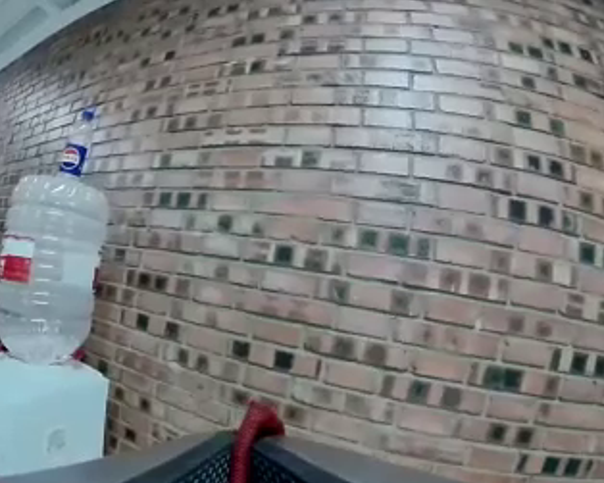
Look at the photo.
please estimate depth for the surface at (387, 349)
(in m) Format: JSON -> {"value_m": 0.600}
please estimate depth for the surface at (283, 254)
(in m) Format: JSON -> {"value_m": 0.683}
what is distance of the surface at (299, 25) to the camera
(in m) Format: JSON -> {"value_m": 0.825}
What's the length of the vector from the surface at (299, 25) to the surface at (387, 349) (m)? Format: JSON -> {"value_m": 0.932}
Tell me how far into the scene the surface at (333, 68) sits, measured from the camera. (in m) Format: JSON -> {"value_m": 0.769}
